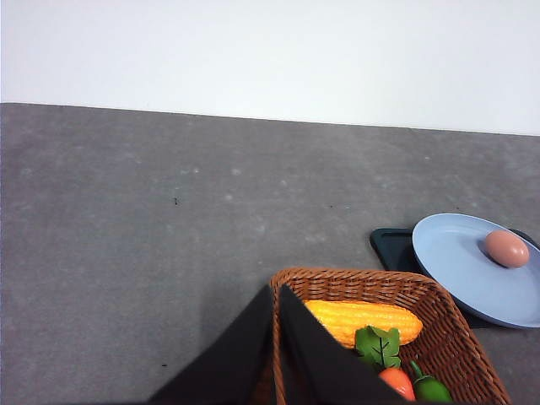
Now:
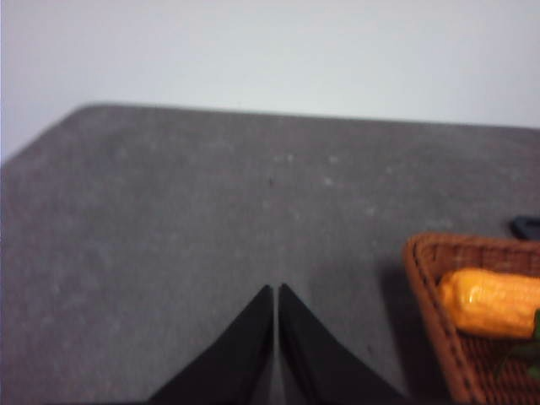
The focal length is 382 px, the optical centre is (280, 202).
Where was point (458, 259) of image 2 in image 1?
[312, 288]
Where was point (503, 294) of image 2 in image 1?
[334, 319]
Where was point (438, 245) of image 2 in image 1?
[297, 278]
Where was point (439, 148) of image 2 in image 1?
[330, 155]
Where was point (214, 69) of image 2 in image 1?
[119, 72]
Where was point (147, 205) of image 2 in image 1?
[54, 236]
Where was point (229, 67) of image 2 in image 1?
[134, 70]
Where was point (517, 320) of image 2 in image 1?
[343, 338]
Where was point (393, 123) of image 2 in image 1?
[296, 125]
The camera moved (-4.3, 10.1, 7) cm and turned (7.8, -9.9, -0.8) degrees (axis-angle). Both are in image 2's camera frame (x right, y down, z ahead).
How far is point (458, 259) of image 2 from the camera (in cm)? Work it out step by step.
Match in image 1: (312, 288)
Lens distortion: small
With the camera's turn undone = (312, 288) rotated by (-7.8, 9.9, 0.8) degrees = (381, 349)
Shift in y = 349 - 259 = 90 px
Pixels from centre = 349 - 202 = 147 px
Depth = (focal length * move down - pixels from centre * move ahead) / shift = (382 * 10.1 - 147 * 7) / 90 = (3858.2 - 1029) / 90 = 2829.2 / 90 = 31.4 cm
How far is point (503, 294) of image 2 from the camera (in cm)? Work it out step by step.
Match in image 1: (334, 319)
Lens distortion: small
With the camera's turn undone = (334, 319) rotated by (-7.8, 9.9, 0.8) degrees = (407, 387)
Shift in x = 407 - 503 = -96 px
Pixels from centre = 407 - 280 = 127 px
Depth = (focal length * move right - pixels from centre * move ahead) / shift = (382 * (-4.3) - 127 * 7) / (-96) = (-1642.6 - 889) / (-96) = -2531.6 / (-96) = 26.4 cm
